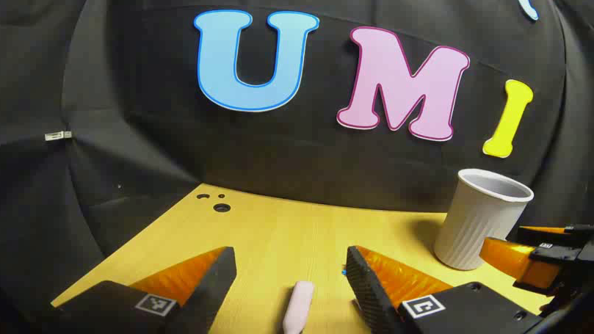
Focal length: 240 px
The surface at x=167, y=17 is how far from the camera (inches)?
18.4 inches
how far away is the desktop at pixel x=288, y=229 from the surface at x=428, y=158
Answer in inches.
18.4 inches
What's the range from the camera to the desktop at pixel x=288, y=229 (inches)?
24.6 inches
